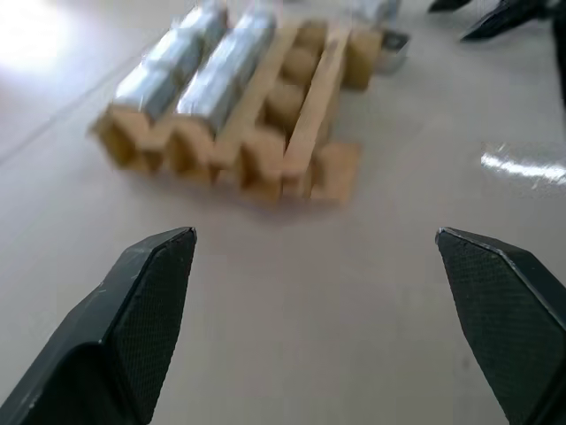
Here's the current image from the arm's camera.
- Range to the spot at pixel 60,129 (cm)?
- Approximately 24.5 centimeters.
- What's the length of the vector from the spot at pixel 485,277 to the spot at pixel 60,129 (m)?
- It's about 0.275 meters.
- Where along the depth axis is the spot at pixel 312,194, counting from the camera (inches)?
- I'd estimate 8.9 inches.
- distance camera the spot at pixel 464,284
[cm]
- Approximately 8.7 centimeters.
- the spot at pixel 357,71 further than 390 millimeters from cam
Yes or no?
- No.
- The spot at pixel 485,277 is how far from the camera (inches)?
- 3.1 inches from the camera.
